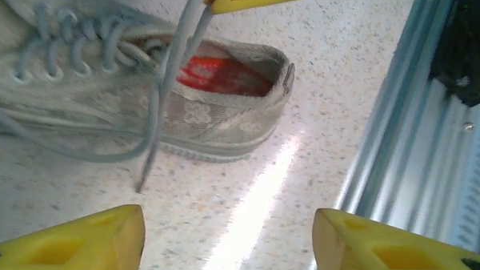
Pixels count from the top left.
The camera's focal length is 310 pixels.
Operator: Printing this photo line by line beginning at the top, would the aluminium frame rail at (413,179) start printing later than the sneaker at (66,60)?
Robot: yes
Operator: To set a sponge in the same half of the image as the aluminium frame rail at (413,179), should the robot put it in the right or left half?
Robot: right
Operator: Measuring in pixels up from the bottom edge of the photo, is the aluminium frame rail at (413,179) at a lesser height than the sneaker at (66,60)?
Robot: yes
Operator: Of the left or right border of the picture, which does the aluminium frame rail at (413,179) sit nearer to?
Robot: right
